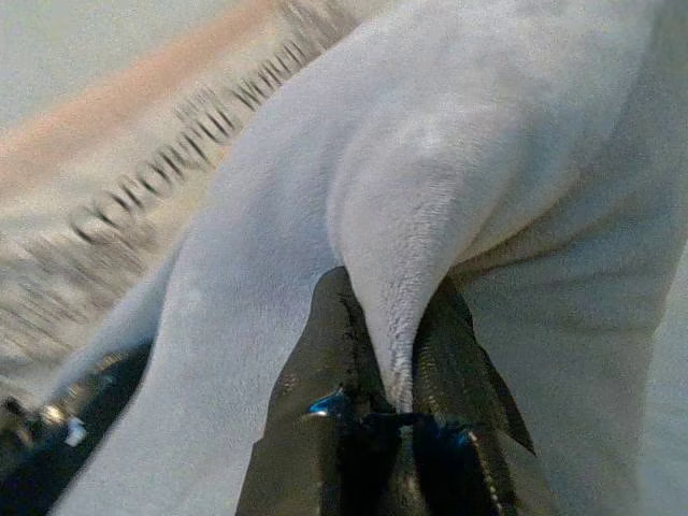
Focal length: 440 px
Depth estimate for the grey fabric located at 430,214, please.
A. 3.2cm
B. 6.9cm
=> B
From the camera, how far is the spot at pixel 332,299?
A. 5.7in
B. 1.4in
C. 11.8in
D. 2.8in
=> D
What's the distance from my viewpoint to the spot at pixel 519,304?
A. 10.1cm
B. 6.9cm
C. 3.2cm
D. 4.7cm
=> A
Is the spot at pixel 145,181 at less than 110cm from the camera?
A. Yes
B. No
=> A
